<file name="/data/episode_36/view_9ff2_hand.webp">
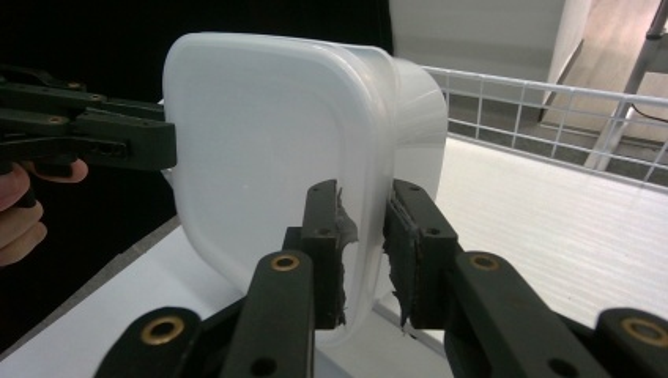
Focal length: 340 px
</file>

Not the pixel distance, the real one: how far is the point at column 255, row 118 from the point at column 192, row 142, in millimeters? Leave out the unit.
54
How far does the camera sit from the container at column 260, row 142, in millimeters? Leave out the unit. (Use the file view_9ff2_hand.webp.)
148
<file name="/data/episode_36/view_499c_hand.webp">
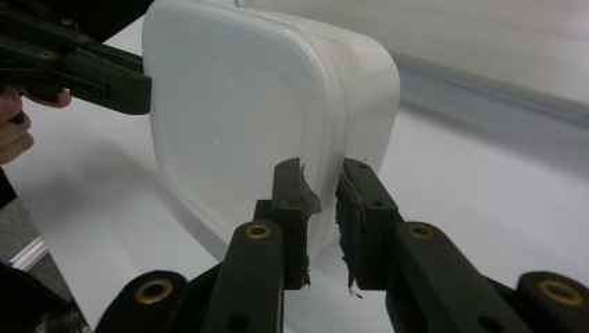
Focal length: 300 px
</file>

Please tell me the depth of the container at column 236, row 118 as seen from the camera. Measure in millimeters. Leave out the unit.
142
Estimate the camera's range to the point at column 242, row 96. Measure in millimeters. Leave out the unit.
131
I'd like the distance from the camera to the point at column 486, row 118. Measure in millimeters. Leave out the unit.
218
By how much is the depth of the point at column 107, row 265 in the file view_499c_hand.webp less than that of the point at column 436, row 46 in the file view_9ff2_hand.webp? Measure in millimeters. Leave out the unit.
1474
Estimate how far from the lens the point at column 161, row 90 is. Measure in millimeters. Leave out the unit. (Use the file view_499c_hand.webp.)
179
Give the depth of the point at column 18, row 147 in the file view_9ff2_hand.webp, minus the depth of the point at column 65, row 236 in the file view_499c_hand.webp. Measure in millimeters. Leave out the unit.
-90
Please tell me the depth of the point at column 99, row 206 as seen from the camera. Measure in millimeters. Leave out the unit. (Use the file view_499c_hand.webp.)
258
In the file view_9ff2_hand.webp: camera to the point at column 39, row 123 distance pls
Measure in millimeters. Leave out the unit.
161
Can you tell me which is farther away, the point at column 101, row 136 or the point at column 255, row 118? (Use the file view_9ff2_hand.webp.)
point at column 101, row 136
